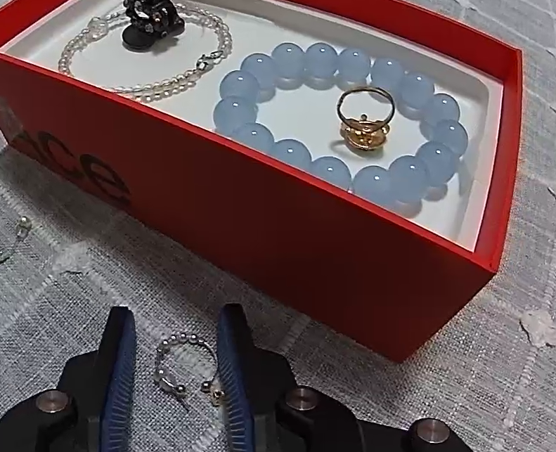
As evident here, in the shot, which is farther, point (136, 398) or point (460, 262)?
point (136, 398)

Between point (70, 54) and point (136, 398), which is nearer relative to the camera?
point (136, 398)

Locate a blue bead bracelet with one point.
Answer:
[250, 136]

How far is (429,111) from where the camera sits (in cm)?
12.2

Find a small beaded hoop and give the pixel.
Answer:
(185,358)

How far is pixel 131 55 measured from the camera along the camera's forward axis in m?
0.141

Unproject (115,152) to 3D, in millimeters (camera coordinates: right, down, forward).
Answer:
(-45, -21, 113)

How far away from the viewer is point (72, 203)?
143mm

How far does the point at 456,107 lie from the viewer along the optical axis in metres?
0.121

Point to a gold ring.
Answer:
(364,129)

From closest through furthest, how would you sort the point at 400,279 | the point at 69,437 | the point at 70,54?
the point at 69,437 → the point at 400,279 → the point at 70,54

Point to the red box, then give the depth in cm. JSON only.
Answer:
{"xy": [247, 228], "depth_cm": 10.8}

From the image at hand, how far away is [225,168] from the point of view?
94 mm

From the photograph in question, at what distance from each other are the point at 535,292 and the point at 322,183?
0.344 ft

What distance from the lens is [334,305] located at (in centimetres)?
11.5

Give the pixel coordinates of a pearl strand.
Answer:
[169,84]

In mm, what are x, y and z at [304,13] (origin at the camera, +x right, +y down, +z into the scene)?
(13, -76, 144)

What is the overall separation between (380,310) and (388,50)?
0.087m

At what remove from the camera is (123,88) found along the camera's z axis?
12.6cm

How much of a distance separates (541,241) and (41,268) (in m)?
0.184

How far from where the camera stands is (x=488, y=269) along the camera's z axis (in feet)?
0.246

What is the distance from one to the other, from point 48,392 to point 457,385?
10.9 cm
